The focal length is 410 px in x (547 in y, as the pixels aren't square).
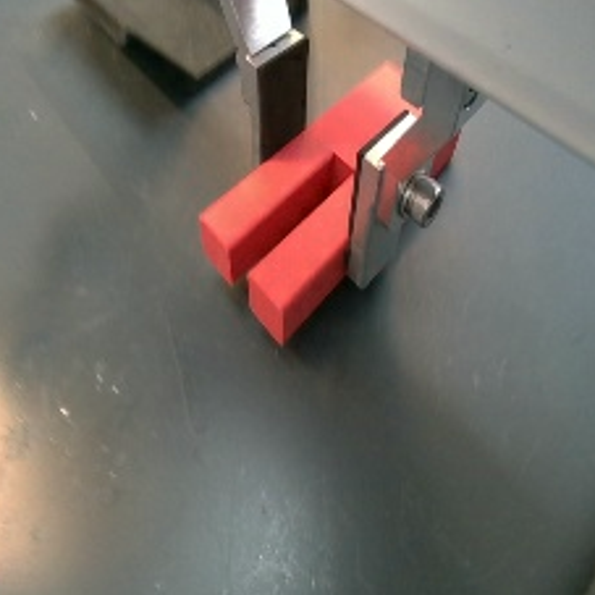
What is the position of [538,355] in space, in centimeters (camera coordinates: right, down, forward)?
(7.8, 1.4, 13.3)

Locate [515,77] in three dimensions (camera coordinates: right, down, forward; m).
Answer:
(0.033, -0.025, 0.061)

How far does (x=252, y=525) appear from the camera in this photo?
0.117 m

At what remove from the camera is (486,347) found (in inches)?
5.35

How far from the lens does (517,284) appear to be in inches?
5.72

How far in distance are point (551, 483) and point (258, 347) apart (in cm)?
9.3

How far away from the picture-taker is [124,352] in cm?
14.4

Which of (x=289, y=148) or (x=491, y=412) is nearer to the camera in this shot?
(x=491, y=412)

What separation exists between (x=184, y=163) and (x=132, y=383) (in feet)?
0.267

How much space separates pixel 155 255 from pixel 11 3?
0.205 m

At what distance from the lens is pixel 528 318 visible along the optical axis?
139 millimetres

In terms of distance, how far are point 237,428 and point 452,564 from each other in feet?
0.221

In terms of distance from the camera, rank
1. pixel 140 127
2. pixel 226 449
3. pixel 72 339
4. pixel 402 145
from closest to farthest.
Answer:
pixel 402 145
pixel 226 449
pixel 72 339
pixel 140 127

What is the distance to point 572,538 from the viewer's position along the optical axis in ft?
0.362

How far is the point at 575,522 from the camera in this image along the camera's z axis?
0.112 metres

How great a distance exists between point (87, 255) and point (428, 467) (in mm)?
140

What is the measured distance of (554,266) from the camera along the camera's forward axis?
147mm

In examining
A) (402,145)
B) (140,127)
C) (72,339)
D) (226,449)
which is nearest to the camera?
(402,145)

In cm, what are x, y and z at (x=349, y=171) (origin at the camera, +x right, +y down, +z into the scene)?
(1.8, -3.3, 14.5)

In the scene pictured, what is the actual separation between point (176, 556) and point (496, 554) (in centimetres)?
8.7

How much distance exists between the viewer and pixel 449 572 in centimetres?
10.9

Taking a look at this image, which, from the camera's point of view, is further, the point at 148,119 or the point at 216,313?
the point at 148,119

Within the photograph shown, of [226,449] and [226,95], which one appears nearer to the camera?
[226,449]
